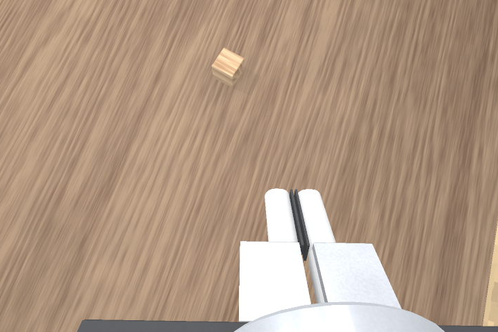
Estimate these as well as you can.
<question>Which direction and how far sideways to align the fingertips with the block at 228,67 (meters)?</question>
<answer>left by 0.043</answer>
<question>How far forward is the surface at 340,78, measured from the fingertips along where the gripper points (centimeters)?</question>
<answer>28.4</answer>
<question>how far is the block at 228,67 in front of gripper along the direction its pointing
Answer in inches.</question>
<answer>10.1</answer>
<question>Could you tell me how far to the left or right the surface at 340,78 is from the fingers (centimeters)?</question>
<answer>right by 10.7</answer>
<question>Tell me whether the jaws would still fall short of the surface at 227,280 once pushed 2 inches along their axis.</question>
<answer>Yes</answer>
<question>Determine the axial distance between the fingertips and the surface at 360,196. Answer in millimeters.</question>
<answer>169</answer>
